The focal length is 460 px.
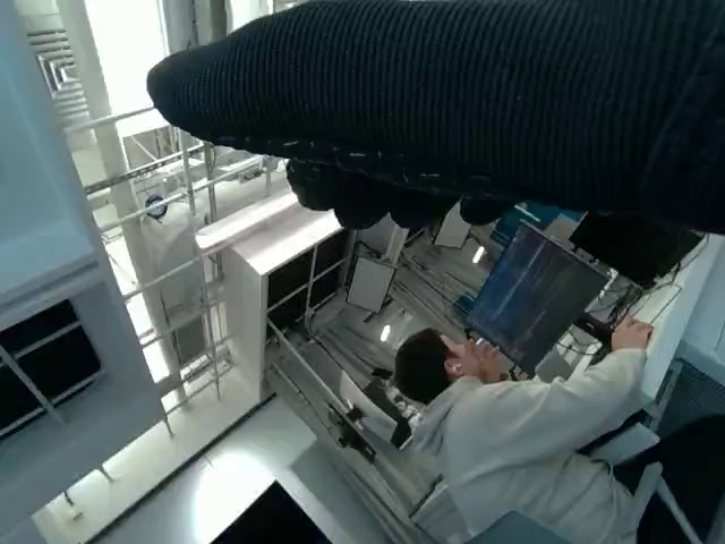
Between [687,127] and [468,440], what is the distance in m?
1.03

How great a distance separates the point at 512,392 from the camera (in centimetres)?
97.7

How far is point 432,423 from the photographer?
3.503 ft

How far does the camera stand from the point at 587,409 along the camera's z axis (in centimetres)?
91.0

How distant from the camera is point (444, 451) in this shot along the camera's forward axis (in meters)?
1.04

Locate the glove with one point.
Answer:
(453, 102)

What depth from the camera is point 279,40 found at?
0.238ft

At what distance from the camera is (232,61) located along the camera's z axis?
7.7 centimetres

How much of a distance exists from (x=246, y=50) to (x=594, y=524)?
1.11 m

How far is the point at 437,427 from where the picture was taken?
1.06 meters

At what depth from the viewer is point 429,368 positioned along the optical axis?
118.2 cm

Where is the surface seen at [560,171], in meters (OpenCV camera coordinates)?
(0.026, -0.013, 0.061)

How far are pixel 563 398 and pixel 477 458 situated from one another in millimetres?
224

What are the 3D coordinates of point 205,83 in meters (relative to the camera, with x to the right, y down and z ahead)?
(-0.028, -0.033, 0.080)
